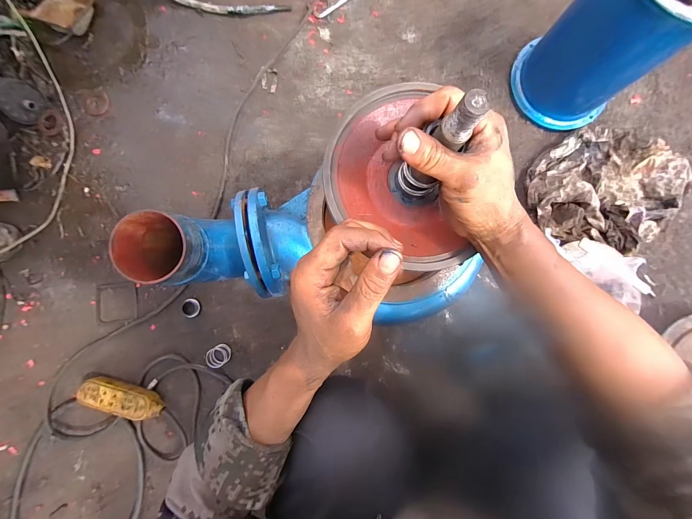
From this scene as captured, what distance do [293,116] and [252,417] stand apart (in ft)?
2.25

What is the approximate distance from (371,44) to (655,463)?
0.91 metres

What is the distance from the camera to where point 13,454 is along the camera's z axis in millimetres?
680

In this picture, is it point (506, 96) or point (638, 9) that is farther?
point (506, 96)

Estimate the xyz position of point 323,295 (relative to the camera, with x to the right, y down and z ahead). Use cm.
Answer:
(-1.7, 2.8, 22.5)

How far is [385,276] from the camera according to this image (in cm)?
21.3

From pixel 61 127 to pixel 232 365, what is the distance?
70.4 centimetres

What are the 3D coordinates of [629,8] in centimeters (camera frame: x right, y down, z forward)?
(51.8, -46.0, 53.2)

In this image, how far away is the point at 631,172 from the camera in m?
0.72

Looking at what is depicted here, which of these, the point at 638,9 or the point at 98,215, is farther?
the point at 98,215

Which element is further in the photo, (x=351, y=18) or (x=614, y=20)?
(x=351, y=18)

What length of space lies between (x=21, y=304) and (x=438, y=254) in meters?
0.96

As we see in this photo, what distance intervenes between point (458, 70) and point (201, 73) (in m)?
0.66

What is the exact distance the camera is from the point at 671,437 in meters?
0.22

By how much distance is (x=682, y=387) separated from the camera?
23.2cm

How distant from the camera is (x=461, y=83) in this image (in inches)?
30.09

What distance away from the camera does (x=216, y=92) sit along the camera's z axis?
2.384ft

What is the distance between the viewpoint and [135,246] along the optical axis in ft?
1.38

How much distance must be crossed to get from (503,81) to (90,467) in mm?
1395

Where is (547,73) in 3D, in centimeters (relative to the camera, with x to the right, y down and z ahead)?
(48.6, -44.9, 70.2)

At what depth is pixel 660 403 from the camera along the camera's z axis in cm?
23.1
